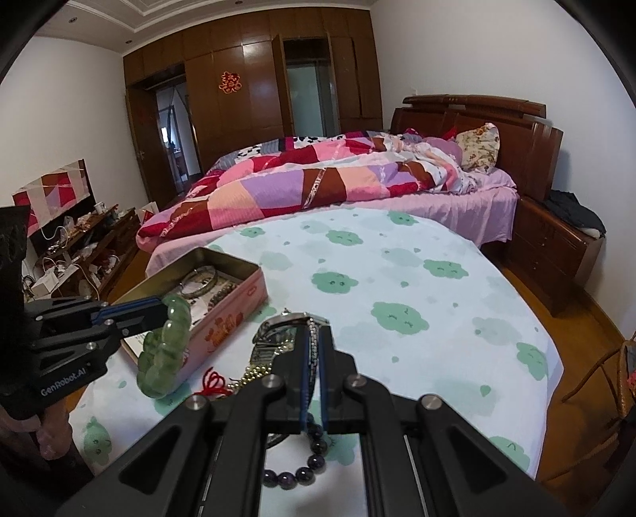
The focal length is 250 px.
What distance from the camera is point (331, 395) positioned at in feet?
0.244

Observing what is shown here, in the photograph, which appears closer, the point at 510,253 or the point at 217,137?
the point at 510,253

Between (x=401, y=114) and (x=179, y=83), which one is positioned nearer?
(x=401, y=114)

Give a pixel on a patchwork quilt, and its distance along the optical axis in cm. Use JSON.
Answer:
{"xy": [298, 179], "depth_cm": 94.7}

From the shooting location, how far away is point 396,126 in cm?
227.4

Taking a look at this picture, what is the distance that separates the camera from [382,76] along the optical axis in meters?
2.500

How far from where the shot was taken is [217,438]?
0.062 meters

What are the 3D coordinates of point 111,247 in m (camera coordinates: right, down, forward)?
(-1.768, -0.213, 1.621)

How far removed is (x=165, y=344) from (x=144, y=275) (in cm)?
191.7

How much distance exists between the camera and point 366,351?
0.237 m

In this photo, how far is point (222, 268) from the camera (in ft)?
1.230

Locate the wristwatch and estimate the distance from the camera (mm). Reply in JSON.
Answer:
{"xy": [286, 326], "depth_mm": 134}

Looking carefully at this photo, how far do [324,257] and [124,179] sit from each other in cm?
315.6

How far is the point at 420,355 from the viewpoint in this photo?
219mm

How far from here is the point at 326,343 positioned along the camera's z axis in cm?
10.3

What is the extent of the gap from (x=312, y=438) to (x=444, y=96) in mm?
2438

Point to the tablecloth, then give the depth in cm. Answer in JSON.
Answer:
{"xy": [437, 255], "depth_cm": 34.8}

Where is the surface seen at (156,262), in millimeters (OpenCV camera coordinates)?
(-632, -38, 858)

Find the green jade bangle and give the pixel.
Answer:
(167, 350)

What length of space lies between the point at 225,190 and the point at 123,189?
238.4 cm

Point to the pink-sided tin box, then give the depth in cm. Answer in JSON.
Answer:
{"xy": [223, 322], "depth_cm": 26.3}

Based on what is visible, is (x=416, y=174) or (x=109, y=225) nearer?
(x=416, y=174)

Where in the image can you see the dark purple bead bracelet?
[314,449]
